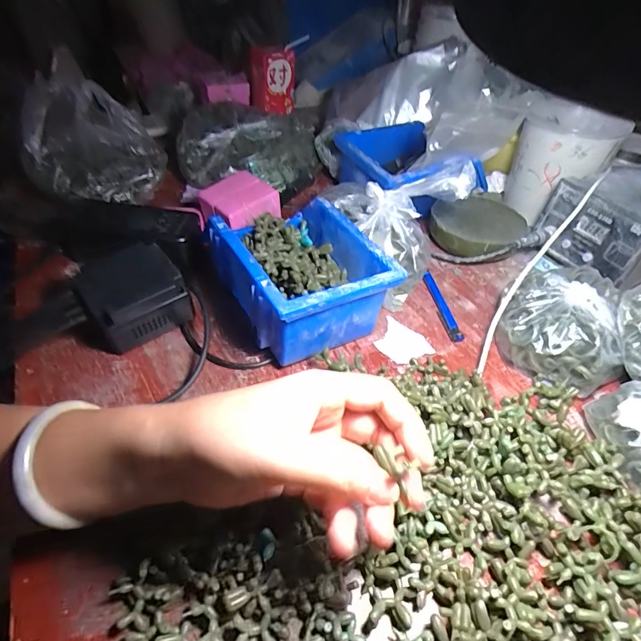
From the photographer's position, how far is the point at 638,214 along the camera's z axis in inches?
16.18

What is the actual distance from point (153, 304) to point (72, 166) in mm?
262

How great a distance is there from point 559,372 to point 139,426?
0.328 meters

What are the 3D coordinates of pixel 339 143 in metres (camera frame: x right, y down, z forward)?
(0.024, -0.226, 0.533)

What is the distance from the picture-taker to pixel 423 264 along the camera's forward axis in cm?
44.8

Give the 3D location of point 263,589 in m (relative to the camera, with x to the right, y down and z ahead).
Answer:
(-0.033, 0.156, 0.242)

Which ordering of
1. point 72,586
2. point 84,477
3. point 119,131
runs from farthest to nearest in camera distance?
point 119,131 → point 72,586 → point 84,477

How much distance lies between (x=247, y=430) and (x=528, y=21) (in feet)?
1.328

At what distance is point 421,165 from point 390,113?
0.174 m

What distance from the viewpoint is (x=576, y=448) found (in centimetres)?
31.1

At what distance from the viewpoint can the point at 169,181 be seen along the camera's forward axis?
57.0cm

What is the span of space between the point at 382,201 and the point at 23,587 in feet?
1.358

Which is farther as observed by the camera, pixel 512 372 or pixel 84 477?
pixel 512 372

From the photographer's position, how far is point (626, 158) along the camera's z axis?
61.4cm

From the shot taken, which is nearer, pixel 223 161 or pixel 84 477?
pixel 84 477

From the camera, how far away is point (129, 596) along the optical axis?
239 mm

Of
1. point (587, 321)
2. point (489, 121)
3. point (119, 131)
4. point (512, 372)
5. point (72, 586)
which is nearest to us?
point (72, 586)

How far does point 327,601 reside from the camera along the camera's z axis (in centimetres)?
23.5

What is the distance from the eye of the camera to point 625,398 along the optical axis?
1.047 ft

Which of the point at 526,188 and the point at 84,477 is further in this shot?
the point at 526,188

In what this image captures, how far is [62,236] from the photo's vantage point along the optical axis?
0.444m

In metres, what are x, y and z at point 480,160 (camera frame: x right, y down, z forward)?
(0.199, -0.199, 0.520)

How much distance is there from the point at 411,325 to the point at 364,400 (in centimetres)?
20.4
